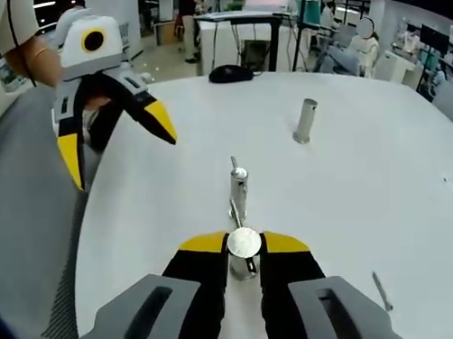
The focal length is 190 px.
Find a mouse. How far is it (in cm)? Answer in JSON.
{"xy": [226, 73], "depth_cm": 42.9}
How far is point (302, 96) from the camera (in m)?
0.398
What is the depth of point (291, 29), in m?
1.689
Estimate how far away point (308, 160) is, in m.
0.246
